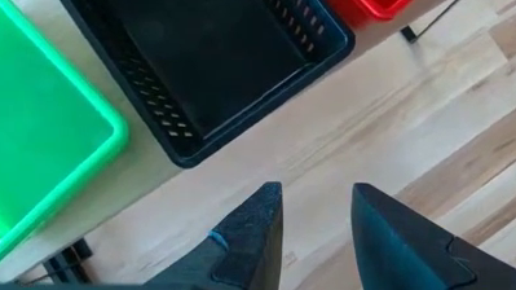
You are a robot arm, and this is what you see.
What forward distance along the gripper's pointing direction separates the fingertips from the black basket at (194, 38) in cm?
18.5

The black basket at (194, 38) — how much sideways and how much up or down to line up in cm?
left 7.2; up 1.8

